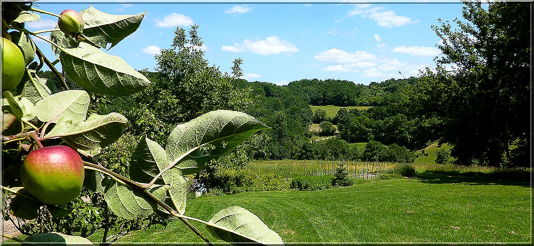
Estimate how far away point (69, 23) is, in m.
0.326
